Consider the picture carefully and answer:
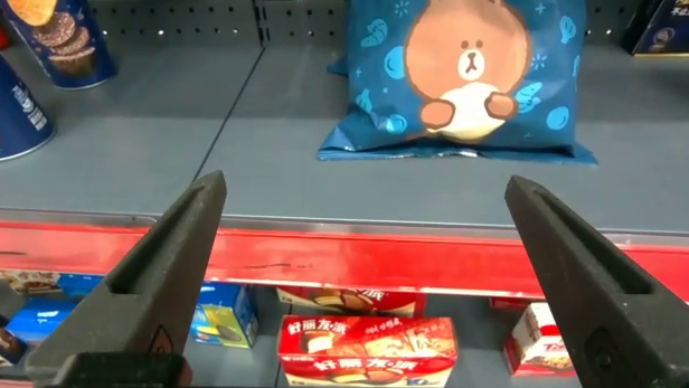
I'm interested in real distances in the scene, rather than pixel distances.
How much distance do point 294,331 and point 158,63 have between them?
0.39 m

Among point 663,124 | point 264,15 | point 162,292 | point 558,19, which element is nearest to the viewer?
point 162,292

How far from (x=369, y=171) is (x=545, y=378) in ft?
1.59

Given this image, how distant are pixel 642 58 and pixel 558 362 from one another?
40.9 centimetres

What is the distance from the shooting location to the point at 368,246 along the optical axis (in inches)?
9.94

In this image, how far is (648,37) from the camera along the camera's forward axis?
41.5cm

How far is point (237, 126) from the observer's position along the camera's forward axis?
0.34m

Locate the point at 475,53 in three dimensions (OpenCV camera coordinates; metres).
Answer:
(0.094, -0.100, 0.263)

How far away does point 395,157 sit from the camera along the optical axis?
0.30 meters

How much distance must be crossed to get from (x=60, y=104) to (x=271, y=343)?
0.44 meters

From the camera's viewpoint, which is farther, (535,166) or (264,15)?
(264,15)

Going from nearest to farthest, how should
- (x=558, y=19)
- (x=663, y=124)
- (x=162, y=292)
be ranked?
(x=162, y=292) < (x=558, y=19) < (x=663, y=124)

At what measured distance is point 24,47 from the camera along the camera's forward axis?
0.47 metres

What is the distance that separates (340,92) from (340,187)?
139 millimetres

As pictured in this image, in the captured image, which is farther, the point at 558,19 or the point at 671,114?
the point at 671,114

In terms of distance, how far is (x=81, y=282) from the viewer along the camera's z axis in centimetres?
56.7

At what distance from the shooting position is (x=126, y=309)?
0.07 metres

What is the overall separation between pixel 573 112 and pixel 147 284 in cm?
30.1

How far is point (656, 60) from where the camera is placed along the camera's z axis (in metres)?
0.42

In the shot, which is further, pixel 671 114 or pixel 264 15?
pixel 264 15

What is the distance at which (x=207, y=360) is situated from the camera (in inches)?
23.05

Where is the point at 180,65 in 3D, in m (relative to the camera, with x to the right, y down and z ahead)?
(-0.190, -0.150, 0.429)

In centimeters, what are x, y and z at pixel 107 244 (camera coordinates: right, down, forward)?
(-17.2, 3.7, 26.8)
